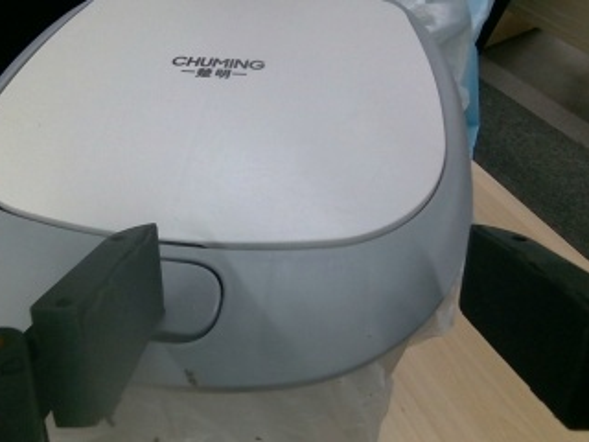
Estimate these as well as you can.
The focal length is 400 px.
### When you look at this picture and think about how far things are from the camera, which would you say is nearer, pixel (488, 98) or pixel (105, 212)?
Pixel (105, 212) is nearer the lens.

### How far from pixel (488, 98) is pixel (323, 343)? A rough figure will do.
roughly 67 in

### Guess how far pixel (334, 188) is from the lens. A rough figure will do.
About 5 in.

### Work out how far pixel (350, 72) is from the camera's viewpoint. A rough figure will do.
The depth is 6 in.

